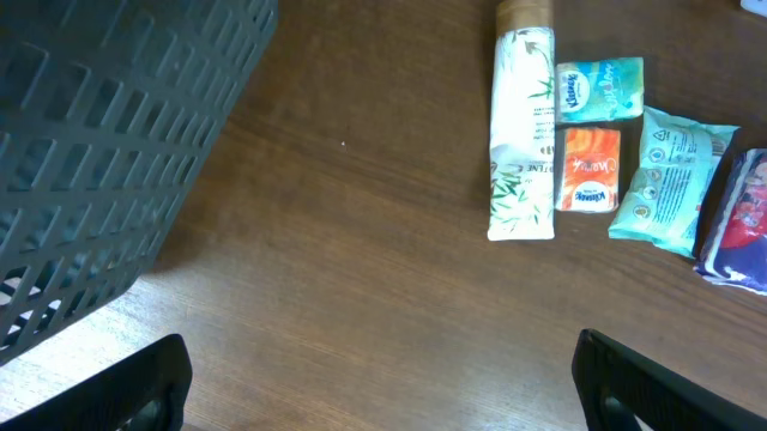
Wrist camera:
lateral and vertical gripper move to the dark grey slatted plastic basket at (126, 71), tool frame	left 0.133 meters; up 0.052 meters
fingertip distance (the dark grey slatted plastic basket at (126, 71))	0.200 meters
